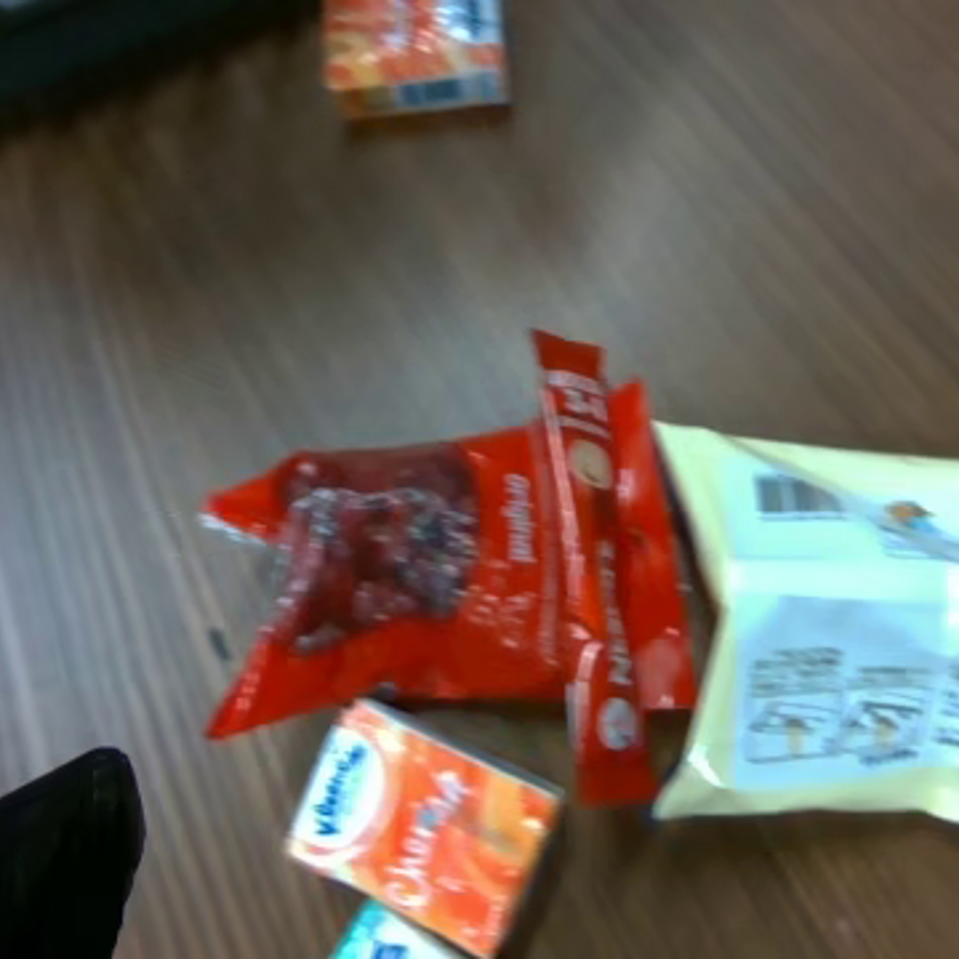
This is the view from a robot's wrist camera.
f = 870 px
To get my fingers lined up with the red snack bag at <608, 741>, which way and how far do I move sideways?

15 mm right

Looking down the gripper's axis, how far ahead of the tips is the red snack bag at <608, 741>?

128 mm

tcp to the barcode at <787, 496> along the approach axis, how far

173 mm

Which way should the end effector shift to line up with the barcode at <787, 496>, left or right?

Right

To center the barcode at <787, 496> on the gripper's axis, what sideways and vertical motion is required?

71 mm right / 47 mm down

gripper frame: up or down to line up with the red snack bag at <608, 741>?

Down

